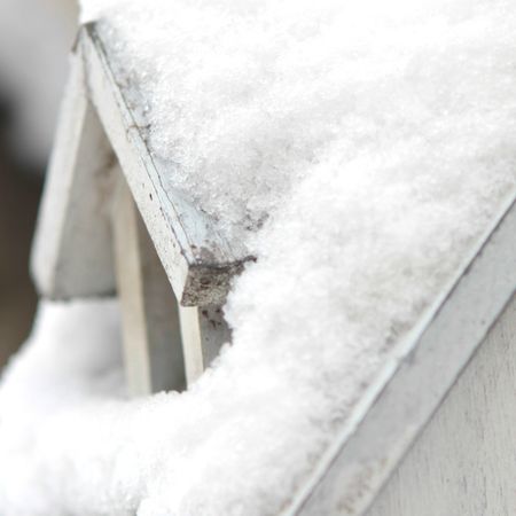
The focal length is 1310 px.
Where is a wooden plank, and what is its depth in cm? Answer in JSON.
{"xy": [158, 203], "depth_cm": 30.6}
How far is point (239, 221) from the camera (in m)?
0.30
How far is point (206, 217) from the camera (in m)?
0.30
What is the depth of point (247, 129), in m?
0.31
